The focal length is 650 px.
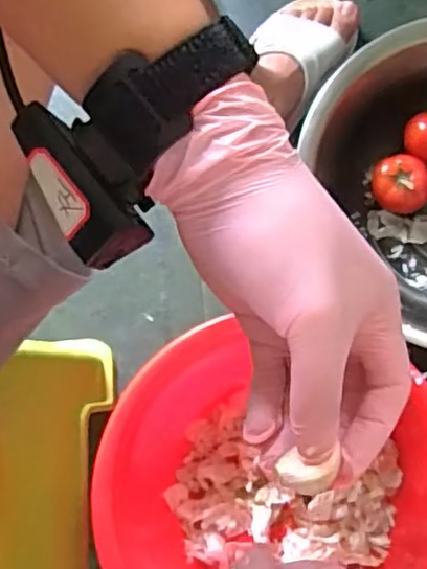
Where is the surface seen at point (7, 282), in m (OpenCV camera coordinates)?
(-0.127, 0.000, 0.434)

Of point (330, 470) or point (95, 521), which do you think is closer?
point (330, 470)

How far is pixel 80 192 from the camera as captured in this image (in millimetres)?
281

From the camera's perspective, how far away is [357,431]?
27.3cm

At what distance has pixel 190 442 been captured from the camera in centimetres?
73.6

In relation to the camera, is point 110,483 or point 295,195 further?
point 110,483

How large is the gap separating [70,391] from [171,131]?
48.8 cm

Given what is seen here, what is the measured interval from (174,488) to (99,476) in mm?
122

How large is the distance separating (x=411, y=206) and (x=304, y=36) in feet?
0.798

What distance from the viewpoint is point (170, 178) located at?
0.262 meters

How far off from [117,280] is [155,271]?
0.160ft

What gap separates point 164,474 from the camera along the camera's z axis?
71.4 centimetres

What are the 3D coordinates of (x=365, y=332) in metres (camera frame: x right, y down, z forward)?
(0.066, 0.021, 0.273)

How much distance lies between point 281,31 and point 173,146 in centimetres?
60.6

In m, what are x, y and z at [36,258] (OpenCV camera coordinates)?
(-0.110, -0.016, 0.436)

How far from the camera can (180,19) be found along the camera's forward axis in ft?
0.815

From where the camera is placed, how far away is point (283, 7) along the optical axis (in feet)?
2.723

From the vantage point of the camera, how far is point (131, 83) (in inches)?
9.75

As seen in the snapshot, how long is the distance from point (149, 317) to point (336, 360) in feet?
1.823

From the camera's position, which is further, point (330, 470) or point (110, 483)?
point (110, 483)

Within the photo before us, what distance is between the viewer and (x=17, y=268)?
0.432 m
